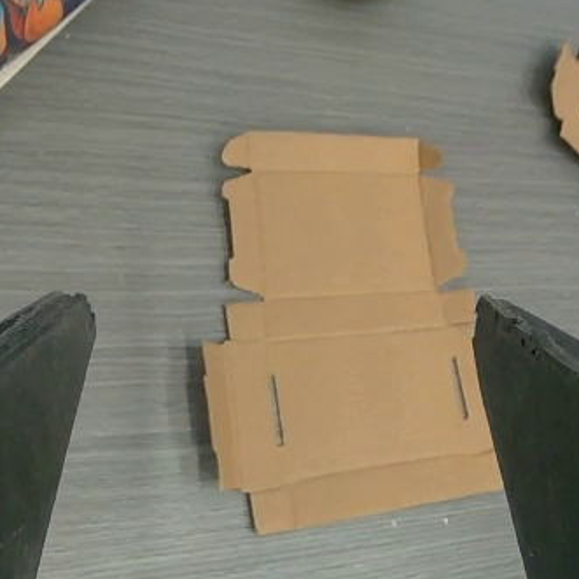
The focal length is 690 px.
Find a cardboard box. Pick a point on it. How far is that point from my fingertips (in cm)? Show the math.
Where the fingertips would meet: at (280, 308), depth ≈ 14.9 cm
Cardboard box: at (347, 408), depth ≈ 40.7 cm
Forward = object depth - fingertip depth = 40.7 - 14.9 = 25.8 cm
Right of the fingertips ≈ 3.4 cm
Down from the fingertips ≈ 9.1 cm
Straight-line distance = sqrt(forward^2 + right^2 + down^2) = sqrt(25.8^2 + 3.4^2 + 9.1^2) = 27.6 cm
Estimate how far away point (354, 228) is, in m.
0.45
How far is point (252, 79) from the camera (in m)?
0.47
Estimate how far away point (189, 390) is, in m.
0.38
